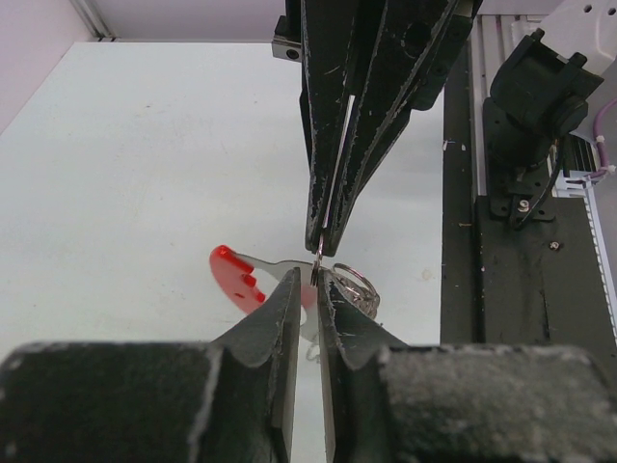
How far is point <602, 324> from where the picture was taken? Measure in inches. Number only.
14.4
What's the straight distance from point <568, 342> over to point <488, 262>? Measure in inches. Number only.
4.1
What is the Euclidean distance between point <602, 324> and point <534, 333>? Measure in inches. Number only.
2.6
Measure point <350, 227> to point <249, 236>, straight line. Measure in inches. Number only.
4.9
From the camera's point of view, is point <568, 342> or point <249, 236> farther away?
point <249, 236>
